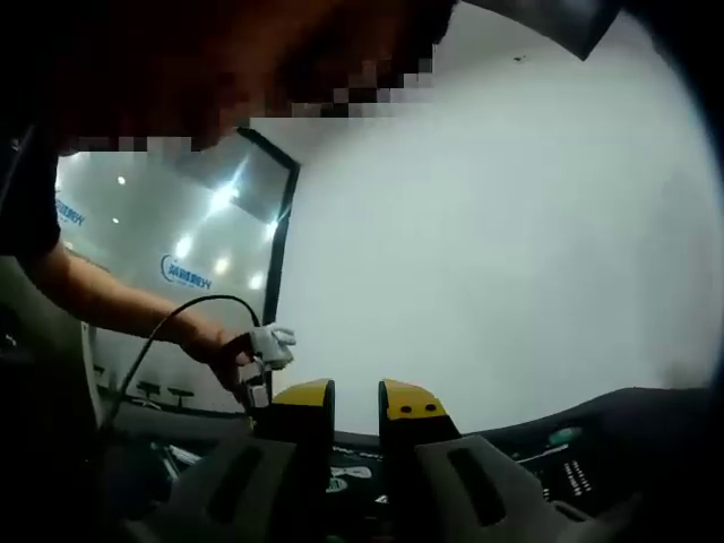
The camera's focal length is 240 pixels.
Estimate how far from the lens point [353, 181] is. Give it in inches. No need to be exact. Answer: Maybe 43 in.
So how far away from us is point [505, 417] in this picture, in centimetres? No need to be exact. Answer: Its depth is about 42 cm.
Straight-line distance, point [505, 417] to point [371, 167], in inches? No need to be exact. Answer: They're about 43 in apart.
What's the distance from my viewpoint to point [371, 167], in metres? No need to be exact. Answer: I'd say 1.04 m.
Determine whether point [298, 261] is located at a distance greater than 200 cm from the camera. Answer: No.
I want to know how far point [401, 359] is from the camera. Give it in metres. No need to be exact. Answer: 0.66 m or so.
